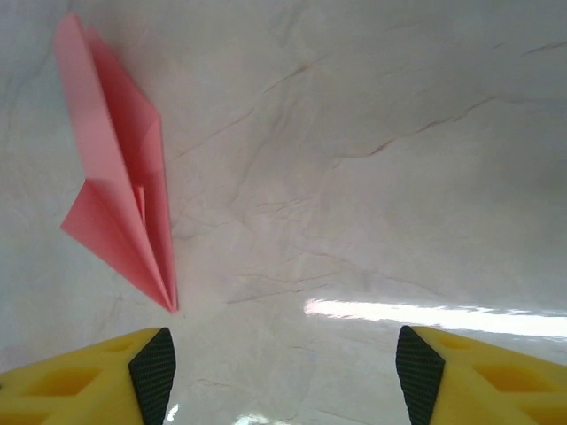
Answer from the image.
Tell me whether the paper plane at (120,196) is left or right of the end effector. left
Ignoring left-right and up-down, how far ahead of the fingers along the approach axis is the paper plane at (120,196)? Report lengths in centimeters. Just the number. 16.9
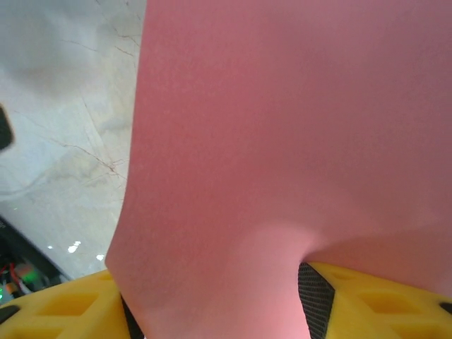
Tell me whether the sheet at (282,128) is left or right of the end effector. right
